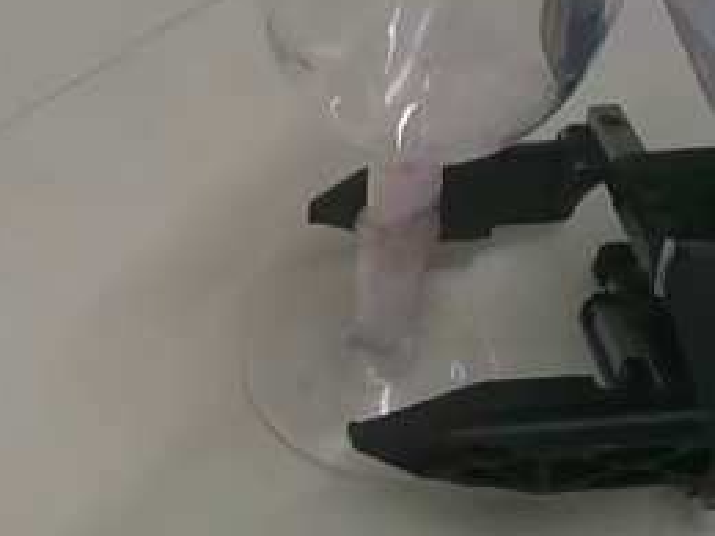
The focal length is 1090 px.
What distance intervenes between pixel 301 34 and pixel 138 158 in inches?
6.57

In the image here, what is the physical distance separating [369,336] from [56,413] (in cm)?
8.3

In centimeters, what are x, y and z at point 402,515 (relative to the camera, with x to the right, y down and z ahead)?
(1.0, 5.8, 26.6)

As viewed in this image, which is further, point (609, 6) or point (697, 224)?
point (697, 224)

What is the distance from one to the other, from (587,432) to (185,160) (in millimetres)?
169

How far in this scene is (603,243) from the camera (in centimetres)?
33.6

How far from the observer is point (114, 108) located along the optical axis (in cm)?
36.5

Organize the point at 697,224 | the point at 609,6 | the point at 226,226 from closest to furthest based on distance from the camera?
the point at 609,6
the point at 697,224
the point at 226,226

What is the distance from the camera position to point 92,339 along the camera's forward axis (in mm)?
293

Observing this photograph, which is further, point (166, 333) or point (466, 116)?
point (166, 333)

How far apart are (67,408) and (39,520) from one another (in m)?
0.033

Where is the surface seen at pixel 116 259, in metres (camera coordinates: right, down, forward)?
(-0.071, -0.002, 0.315)

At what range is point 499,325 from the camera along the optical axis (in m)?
0.310

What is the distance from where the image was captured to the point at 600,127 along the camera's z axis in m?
0.301

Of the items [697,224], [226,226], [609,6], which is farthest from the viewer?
[226,226]

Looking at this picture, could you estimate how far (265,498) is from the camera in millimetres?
265

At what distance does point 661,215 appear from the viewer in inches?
10.33

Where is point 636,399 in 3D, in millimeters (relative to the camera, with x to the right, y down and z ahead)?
(57, 27, 238)

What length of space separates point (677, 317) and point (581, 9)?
0.303 feet

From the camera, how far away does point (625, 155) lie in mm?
287

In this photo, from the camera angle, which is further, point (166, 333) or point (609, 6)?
point (166, 333)

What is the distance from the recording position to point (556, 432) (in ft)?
0.762

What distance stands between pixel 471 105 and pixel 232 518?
120mm
